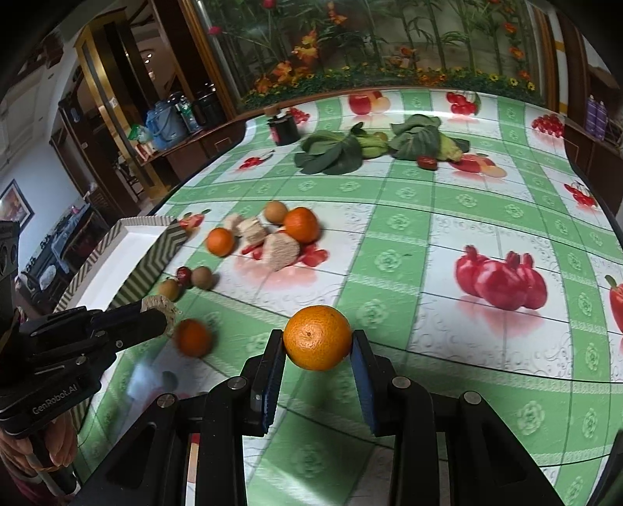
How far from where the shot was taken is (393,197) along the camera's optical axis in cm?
23.4

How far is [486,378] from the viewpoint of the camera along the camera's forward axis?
0.109 metres

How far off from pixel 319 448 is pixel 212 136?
5.199 ft

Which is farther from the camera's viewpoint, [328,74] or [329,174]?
[328,74]

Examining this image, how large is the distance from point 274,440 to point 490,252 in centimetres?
21.5

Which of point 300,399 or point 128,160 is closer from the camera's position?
point 300,399

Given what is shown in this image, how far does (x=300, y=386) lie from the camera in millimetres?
141

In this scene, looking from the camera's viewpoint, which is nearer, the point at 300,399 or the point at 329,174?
the point at 300,399

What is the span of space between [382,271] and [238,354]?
0.413ft

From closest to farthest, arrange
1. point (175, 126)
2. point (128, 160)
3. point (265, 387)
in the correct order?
point (265, 387)
point (175, 126)
point (128, 160)

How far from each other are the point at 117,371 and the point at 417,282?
0.305m

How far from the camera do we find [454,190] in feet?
0.723

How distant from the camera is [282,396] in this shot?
13.9 cm

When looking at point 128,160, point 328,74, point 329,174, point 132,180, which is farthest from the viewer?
point 132,180

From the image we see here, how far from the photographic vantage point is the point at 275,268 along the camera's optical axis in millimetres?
207

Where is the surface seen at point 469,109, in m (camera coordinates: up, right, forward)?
(0.313, 0.290, 0.293)

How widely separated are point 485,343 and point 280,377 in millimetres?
128

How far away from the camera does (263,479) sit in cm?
10.3

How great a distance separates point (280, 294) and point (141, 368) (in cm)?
15.9

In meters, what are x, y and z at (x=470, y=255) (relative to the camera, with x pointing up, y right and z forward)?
(0.018, 0.128, 0.166)

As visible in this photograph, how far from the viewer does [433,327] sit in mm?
142

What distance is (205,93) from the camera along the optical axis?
1088mm

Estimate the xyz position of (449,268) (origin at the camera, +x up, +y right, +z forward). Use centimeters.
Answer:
(0.7, 10.6, 16.5)
